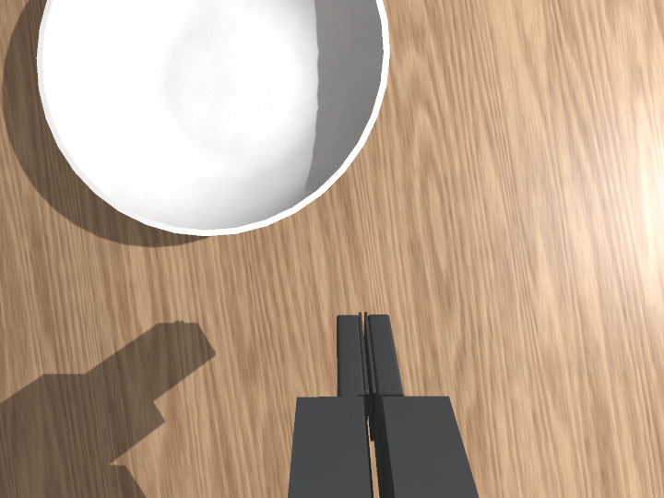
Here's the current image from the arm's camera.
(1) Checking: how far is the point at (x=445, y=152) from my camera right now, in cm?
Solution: Close to 25.7cm.
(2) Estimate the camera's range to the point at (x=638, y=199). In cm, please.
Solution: 24.9cm.
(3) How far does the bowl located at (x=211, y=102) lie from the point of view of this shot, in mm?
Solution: That's 263mm.
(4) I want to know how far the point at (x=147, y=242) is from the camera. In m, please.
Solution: It's roughly 0.270m from the lens.
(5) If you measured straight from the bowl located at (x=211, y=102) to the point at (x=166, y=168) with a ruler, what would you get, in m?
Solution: Roughly 0.045m in a straight line.
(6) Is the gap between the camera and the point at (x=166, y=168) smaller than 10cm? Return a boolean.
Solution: False
